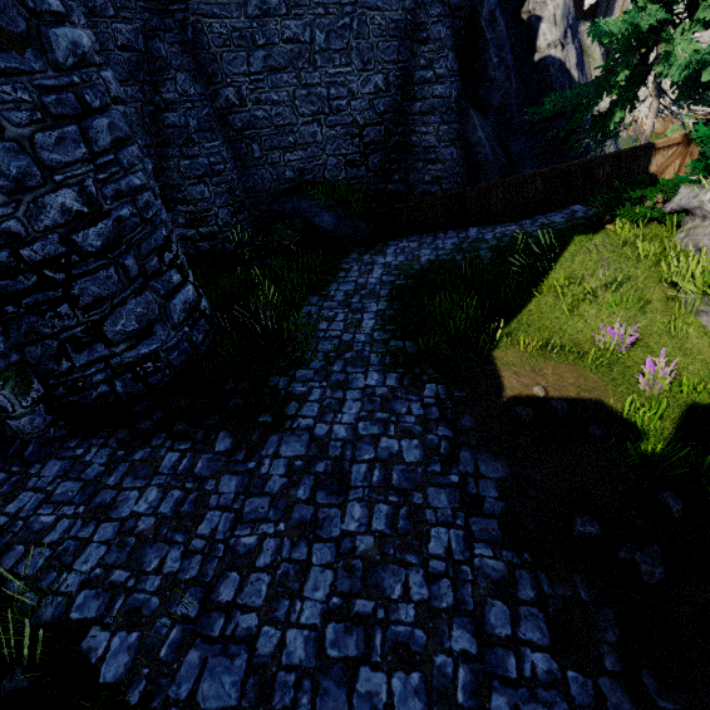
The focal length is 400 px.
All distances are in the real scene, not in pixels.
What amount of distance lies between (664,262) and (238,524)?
802 centimetres

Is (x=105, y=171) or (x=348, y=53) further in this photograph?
(x=348, y=53)

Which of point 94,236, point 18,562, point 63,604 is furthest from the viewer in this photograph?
point 94,236

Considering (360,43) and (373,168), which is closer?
(360,43)

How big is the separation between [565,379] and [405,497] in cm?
371

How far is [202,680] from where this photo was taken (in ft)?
11.8

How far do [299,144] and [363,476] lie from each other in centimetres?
1212

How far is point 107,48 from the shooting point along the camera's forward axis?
9405 millimetres

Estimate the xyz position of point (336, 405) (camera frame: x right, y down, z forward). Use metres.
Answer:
(-0.31, 0.83, 6.50)

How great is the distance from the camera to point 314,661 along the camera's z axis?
3632 millimetres

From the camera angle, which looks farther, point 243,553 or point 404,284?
point 404,284

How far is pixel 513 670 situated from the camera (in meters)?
3.52

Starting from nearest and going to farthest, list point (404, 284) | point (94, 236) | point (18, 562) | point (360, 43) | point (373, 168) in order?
point (18, 562)
point (94, 236)
point (404, 284)
point (360, 43)
point (373, 168)

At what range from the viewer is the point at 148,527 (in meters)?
4.88

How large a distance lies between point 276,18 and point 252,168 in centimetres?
405

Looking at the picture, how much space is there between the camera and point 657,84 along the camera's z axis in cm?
1177

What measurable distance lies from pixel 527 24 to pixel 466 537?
693 inches

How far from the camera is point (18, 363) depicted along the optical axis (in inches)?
219

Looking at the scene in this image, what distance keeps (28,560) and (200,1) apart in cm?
1340

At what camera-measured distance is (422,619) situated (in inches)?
152

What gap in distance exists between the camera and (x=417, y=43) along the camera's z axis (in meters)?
13.2

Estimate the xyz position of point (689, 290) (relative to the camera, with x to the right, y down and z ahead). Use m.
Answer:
(5.74, -1.11, 7.19)

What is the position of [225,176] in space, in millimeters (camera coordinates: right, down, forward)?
(-3924, -5358, 11960)
